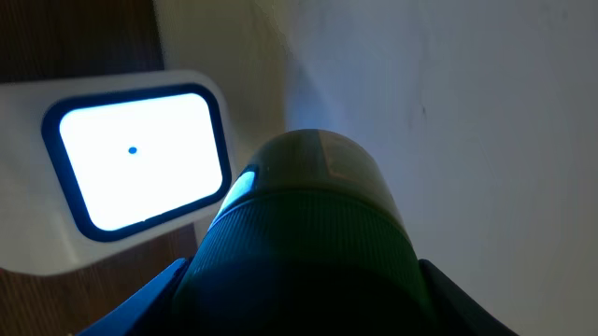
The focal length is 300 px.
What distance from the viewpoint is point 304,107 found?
0.21m

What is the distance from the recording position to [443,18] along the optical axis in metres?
0.16

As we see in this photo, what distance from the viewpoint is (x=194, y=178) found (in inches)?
7.34

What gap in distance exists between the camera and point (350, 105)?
0.19 metres

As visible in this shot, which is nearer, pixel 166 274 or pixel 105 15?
pixel 166 274

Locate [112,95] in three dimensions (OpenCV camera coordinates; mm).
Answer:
(-92, -36, 151)

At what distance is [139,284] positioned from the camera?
24.7 cm

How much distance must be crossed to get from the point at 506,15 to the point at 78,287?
30.3cm

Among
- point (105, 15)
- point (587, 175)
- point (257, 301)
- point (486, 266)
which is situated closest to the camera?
point (257, 301)

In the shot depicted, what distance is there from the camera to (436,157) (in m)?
0.17

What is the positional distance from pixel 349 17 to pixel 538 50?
9.7 cm

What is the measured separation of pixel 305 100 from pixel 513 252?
5.98 inches

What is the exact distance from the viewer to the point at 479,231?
17.2cm

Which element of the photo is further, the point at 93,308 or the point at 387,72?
the point at 93,308

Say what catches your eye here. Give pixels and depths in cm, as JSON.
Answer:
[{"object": "white scanner", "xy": [56, 252], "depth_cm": 14.4}]

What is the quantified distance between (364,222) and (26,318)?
0.739ft

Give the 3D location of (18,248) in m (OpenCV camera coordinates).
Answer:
(-0.134, 0.039, 0.145)

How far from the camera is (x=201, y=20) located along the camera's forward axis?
0.23 meters
